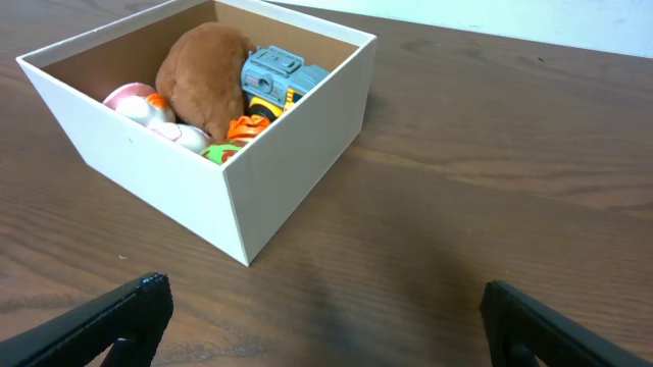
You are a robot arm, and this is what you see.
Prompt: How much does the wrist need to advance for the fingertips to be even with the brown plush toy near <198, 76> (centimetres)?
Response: 21.2 centimetres or so.

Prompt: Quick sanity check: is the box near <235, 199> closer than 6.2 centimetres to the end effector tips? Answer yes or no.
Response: no

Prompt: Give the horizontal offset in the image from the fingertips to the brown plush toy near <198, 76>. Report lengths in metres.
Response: Best guess: 0.105 metres to the left.

